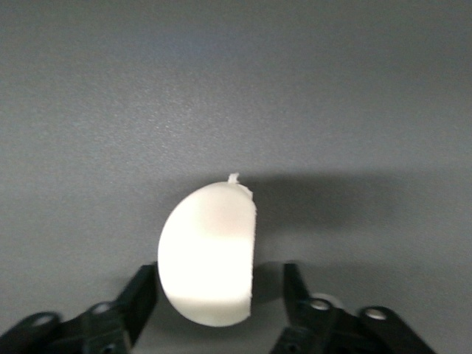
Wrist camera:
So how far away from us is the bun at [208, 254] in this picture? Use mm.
approximately 107 millimeters
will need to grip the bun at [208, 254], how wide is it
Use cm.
approximately 3.9 centimeters
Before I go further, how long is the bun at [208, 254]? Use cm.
approximately 5.8 centimeters
